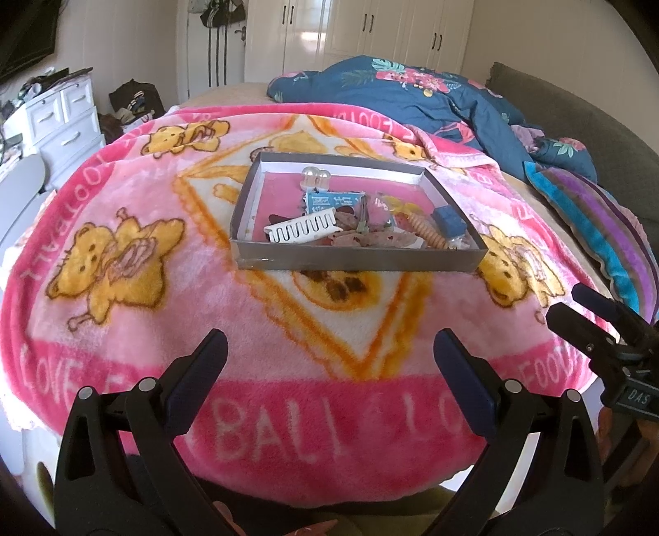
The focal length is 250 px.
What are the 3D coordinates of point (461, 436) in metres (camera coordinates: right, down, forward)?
(0.120, 0.156, 0.166)

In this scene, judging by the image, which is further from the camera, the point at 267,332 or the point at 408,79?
the point at 408,79

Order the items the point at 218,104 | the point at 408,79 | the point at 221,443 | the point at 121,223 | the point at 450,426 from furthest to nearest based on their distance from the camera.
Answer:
the point at 218,104 > the point at 408,79 > the point at 121,223 > the point at 450,426 > the point at 221,443

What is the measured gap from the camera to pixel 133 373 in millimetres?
155

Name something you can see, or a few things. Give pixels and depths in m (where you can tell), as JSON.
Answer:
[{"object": "shallow grey box", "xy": [354, 263], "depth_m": 0.265}, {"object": "small blue box", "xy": [449, 221], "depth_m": 0.293}, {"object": "orange spiral tie", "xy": [428, 232]}, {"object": "pink bear-print blanket", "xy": [123, 205], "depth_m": 0.301}]

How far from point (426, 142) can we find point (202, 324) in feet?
1.997

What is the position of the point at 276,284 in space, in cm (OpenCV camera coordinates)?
(-5.3, 2.1, 25.0)

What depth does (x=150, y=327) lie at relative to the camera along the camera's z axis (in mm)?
185

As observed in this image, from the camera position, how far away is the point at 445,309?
0.834 ft

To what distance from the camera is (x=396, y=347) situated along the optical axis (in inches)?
8.59

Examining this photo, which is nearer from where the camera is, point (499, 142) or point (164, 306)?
point (164, 306)

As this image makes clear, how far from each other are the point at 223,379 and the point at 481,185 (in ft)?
2.063

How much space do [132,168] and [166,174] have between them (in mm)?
95

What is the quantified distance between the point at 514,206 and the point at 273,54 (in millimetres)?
2620

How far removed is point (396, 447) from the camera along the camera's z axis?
0.161 meters

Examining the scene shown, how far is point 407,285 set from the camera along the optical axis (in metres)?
0.270

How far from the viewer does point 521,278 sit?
298mm

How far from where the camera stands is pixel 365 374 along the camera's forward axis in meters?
0.197
